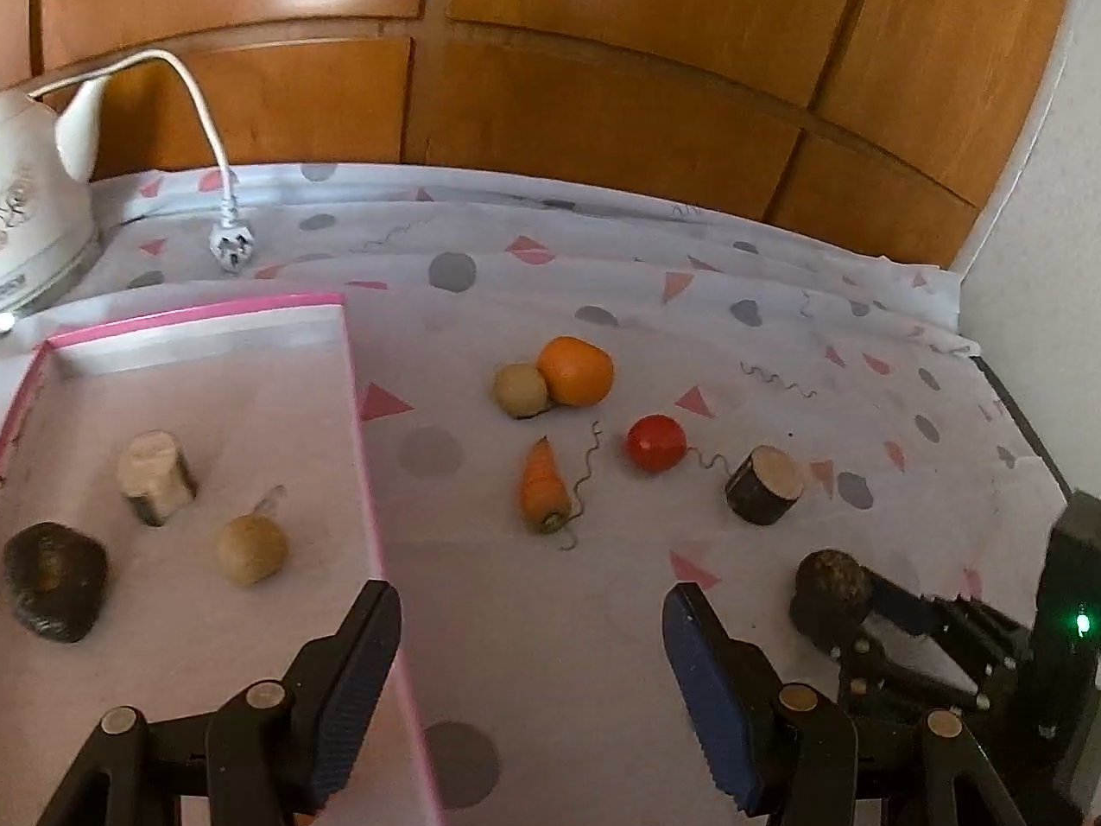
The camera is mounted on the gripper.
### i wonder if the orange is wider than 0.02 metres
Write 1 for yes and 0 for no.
1

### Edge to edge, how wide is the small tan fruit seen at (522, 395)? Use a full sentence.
For the small tan fruit seen at (522, 395), the width is 0.027 metres.

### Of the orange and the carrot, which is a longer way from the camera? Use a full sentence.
For the orange versus the carrot, the deeper object is the orange.

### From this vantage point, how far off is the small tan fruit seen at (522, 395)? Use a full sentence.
The camera is separated from the small tan fruit seen at (522, 395) by 0.260 metres.

